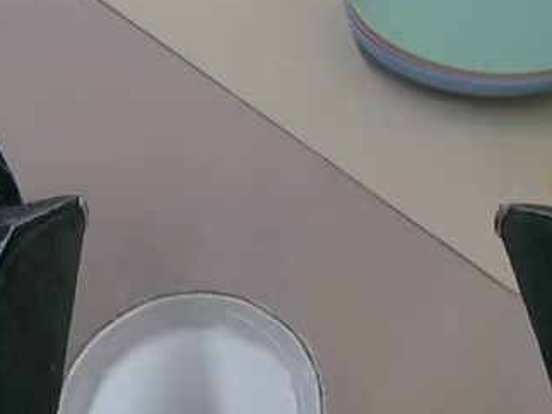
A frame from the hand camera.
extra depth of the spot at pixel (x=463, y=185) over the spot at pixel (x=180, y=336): 18 centimetres
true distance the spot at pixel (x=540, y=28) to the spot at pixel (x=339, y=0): 15 centimetres
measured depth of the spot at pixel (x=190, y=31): 52 centimetres
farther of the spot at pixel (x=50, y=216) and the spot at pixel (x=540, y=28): the spot at pixel (x=540, y=28)
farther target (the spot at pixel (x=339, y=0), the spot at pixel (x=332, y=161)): the spot at pixel (x=339, y=0)
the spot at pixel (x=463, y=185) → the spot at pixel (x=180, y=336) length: 24 centimetres
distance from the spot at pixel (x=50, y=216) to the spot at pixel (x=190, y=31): 45 centimetres
